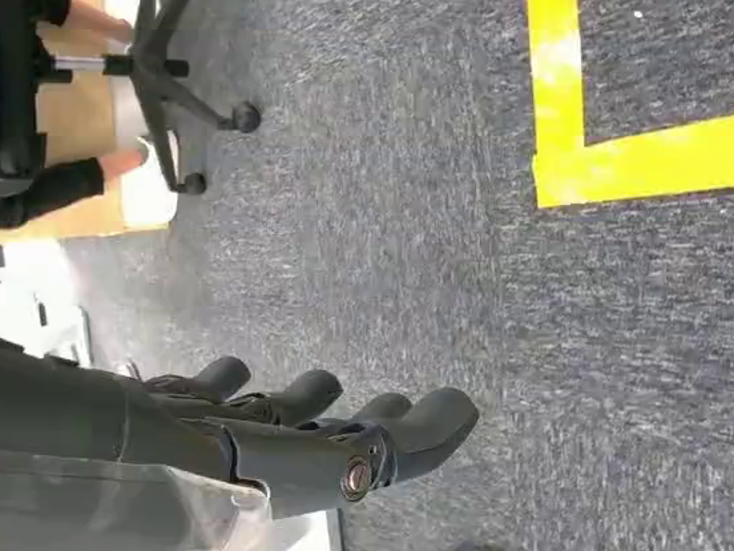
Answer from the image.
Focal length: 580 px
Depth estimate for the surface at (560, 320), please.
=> 642 millimeters.
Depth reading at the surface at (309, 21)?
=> 905 millimeters.
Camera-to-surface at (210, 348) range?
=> 1381 millimeters.
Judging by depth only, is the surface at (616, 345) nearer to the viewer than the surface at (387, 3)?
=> Yes.
